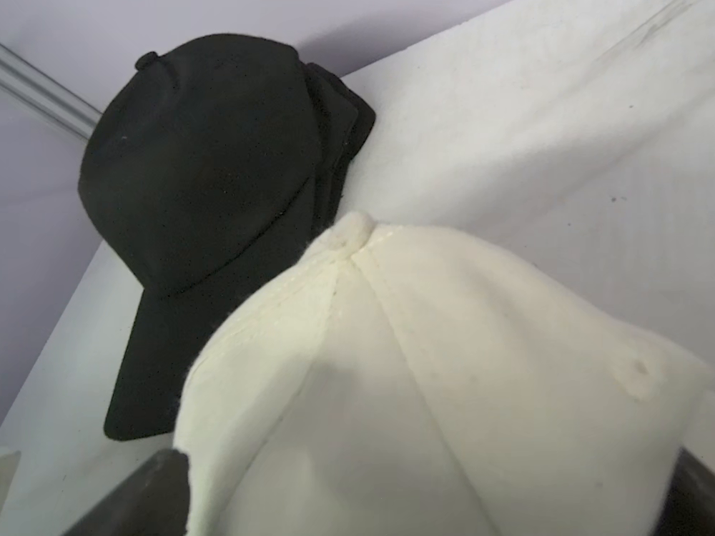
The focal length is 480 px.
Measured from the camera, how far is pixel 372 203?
293 millimetres

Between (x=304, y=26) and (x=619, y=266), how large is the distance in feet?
1.09

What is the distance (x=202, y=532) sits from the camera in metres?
0.11

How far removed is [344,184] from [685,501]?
0.27 metres

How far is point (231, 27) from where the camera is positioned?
42.9 cm

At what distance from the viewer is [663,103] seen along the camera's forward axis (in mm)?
185

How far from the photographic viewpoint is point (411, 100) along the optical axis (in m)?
0.31

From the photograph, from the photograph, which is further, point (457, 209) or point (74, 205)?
point (74, 205)

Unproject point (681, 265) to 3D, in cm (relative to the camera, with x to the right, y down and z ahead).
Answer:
(11.3, -0.1, 15.7)

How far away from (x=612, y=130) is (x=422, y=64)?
160mm

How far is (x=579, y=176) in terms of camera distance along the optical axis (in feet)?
0.66

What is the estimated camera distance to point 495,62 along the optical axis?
0.885ft

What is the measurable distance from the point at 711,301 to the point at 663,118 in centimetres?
7.9

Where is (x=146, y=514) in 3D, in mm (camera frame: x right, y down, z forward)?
(-35, 38, 92)

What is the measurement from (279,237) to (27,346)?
0.46 metres

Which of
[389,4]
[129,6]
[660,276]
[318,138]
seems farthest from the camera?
[129,6]

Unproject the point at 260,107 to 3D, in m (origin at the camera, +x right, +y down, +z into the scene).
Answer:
(-0.052, -0.084, 0.264)

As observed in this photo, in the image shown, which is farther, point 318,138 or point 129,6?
point 129,6

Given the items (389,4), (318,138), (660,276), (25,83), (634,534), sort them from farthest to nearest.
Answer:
(25,83) > (389,4) > (318,138) > (660,276) > (634,534)

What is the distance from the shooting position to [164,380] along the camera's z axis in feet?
0.98

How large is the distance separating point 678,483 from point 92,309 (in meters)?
0.55

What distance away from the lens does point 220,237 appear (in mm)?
288
